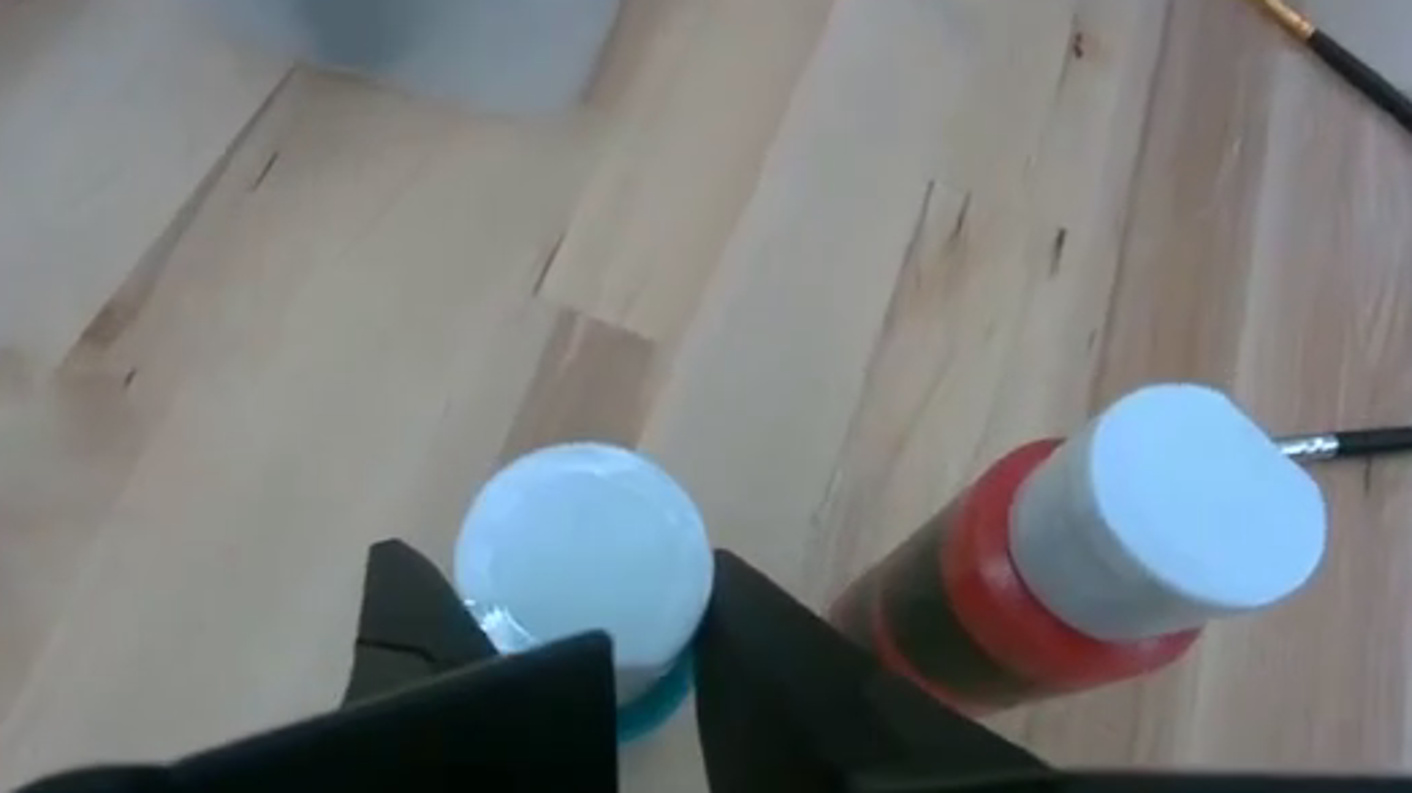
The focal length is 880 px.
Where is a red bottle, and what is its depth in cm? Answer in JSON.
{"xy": [1139, 530], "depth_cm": 9.5}
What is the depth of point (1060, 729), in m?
0.181
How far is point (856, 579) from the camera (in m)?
0.187
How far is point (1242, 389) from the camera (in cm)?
21.6
